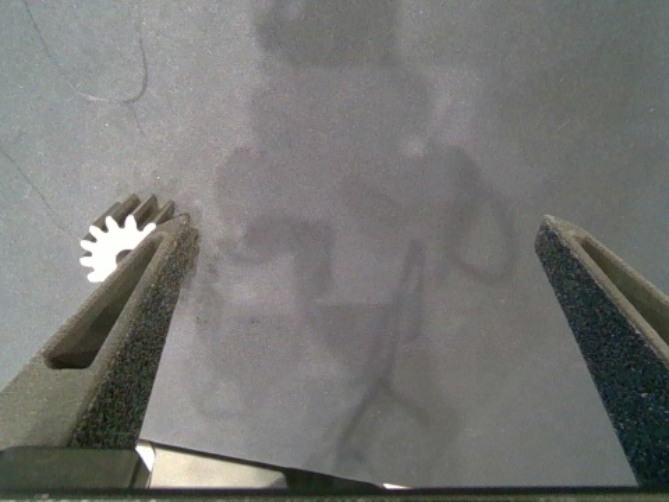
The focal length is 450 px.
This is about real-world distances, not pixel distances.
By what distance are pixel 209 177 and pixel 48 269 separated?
0.113 m

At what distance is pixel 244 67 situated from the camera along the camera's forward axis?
0.676 ft

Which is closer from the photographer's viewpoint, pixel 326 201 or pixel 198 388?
pixel 326 201

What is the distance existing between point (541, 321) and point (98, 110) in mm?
268

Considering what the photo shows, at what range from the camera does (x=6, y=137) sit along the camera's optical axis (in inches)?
8.58

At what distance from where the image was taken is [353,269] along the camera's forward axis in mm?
255

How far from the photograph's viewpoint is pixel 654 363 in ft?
0.265

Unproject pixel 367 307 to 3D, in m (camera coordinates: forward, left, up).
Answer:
(0.266, -0.019, -0.033)

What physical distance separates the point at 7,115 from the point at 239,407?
0.214 meters

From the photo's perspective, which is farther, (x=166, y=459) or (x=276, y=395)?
(x=166, y=459)

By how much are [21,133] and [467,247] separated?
0.774 ft

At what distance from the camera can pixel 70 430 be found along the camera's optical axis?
0.211ft

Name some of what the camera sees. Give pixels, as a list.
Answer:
- gear [126, 240]

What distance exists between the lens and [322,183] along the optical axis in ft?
0.759

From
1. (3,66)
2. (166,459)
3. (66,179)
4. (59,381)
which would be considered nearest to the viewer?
(59,381)

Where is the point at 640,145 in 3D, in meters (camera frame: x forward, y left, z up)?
(0.225, -0.151, 0.052)

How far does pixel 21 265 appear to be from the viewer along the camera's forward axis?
0.250 m

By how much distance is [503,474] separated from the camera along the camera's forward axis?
0.336 meters
